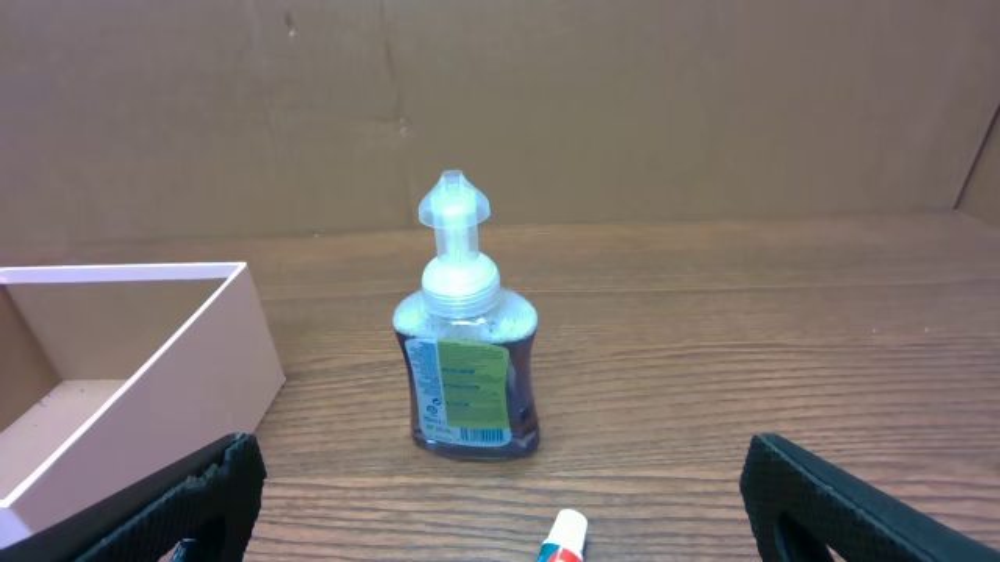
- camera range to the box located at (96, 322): 372 mm
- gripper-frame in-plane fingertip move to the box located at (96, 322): 298 mm left and 113 mm down
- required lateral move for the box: Left
